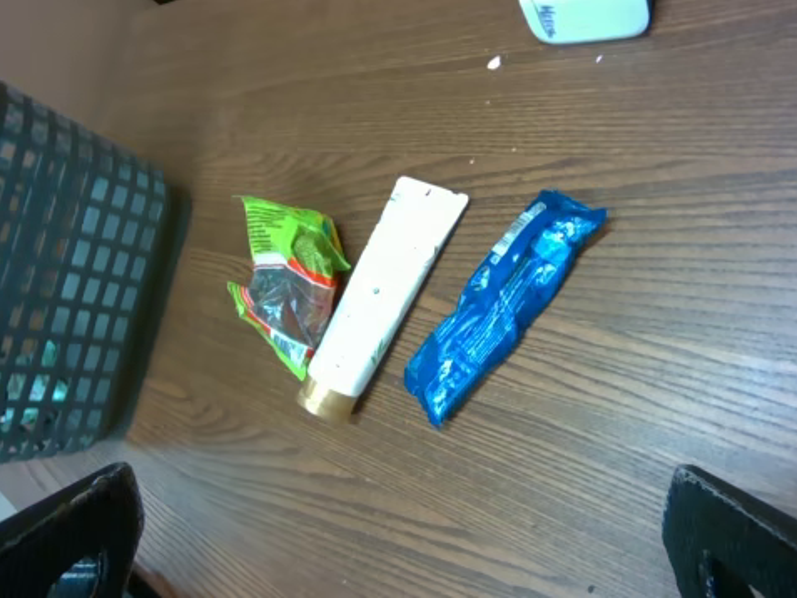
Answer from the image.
Sliding the gold cap at x=324, y=403 over to the green packet would move it in the image in this vertical direction: up.
The green packet is placed, relative to the white tube, to the left in this shot.
Given the location of the white tube at x=425, y=207, the move that brings the gold cap at x=324, y=403 there in camera terms is 8.2 centimetres to the right, 16.1 centimetres up and 1.5 centimetres forward.
